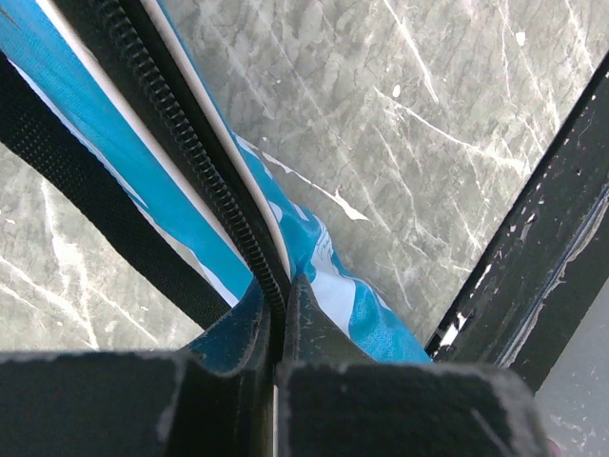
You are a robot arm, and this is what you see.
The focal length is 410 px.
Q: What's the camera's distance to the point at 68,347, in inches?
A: 10.0 in
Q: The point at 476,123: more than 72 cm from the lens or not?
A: no
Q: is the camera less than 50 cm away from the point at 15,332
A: yes
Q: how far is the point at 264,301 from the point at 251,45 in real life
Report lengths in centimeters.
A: 19.4 cm
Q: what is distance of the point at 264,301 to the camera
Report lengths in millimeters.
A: 109 mm
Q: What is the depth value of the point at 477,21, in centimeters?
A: 28.7 cm
